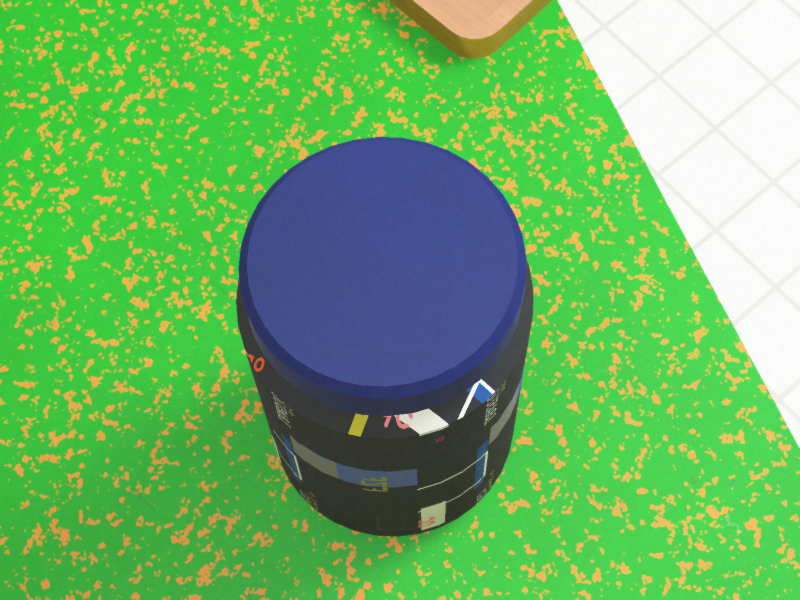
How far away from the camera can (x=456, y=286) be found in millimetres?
314

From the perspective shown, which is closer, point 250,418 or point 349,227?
point 349,227

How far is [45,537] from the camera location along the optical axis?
0.41 m

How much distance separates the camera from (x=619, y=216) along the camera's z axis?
44.5 cm

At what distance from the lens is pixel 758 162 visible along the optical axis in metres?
0.45

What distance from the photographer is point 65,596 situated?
40.3cm

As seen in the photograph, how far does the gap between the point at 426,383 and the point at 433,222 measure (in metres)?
0.04

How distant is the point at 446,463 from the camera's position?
13.78 inches

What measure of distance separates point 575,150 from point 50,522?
0.19 metres

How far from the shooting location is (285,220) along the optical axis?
1.054ft

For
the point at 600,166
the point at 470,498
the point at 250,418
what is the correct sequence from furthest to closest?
1. the point at 600,166
2. the point at 250,418
3. the point at 470,498

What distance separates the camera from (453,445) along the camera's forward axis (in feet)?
1.11

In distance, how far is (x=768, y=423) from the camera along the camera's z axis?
418mm

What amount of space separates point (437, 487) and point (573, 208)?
4.61 inches

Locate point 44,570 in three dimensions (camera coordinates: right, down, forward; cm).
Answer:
(-9.7, 7.4, 40.5)

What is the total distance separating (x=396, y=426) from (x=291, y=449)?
1.94 inches

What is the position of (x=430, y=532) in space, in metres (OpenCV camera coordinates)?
(0.008, 0.064, 0.408)

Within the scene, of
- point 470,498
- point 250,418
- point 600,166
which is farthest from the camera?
point 600,166

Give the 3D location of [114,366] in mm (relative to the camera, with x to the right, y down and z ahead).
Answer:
(-82, 19, 429)

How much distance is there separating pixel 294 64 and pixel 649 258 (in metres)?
0.13

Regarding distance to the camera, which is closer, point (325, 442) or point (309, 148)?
point (325, 442)
